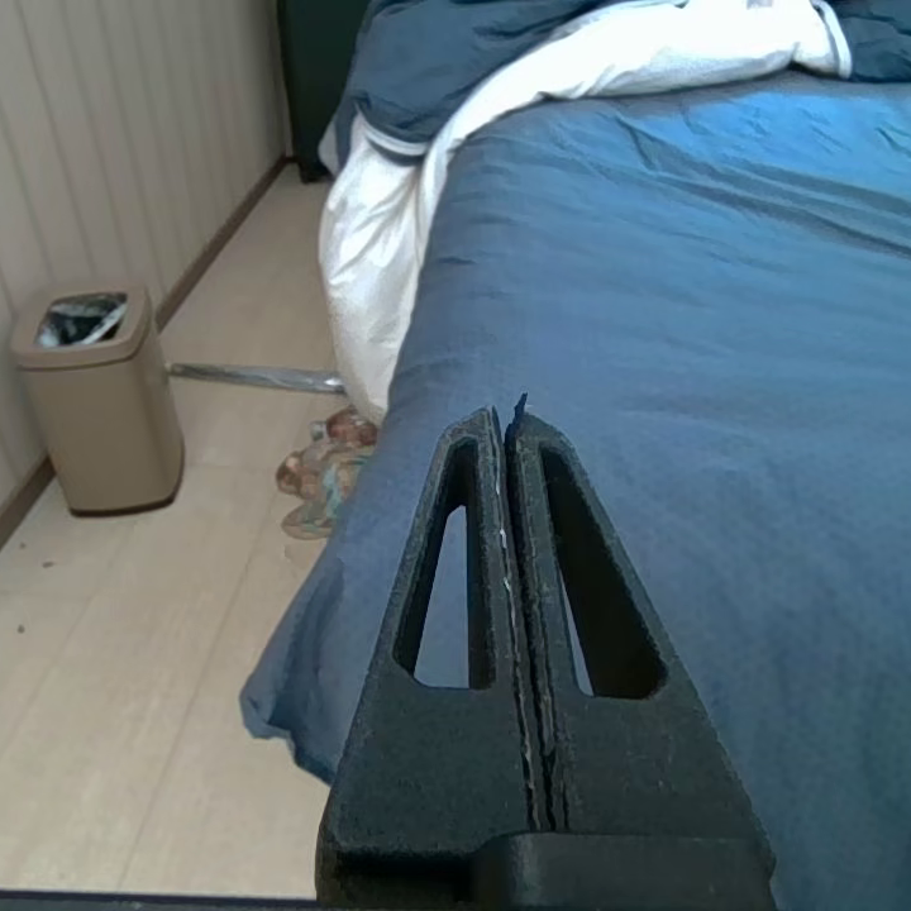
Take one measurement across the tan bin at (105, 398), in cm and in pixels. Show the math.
True size: about 17.4 cm
Endpoints: (37, 415), (167, 383)
Size in the image = sqrt((167 - 37)^2 + (415 - 383)^2) = 134 px
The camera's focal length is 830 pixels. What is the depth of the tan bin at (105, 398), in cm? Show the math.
Distance = focal length * true size / size in the image = 830 * 17.4 / 134 = 107.8 cm
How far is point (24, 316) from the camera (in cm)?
111.2
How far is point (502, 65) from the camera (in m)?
0.911
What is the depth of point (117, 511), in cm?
119.4
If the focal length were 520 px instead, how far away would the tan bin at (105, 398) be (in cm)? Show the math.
Distance = focal length * true size / size in the image = 520 * 17.4 / 134 = 67.5 cm
